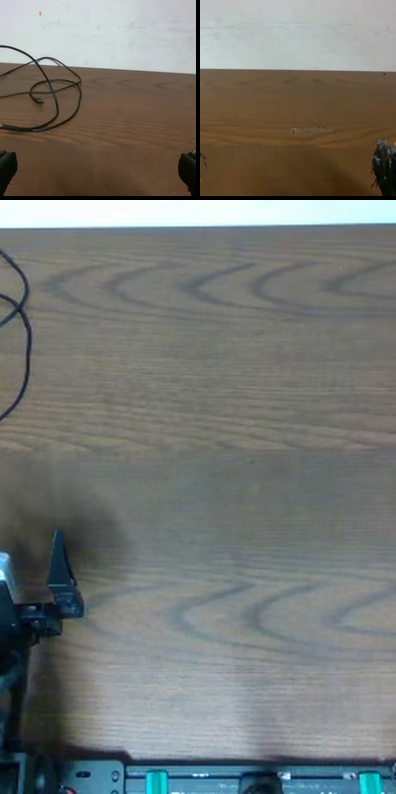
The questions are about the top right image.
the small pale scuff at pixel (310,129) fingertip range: 27 cm
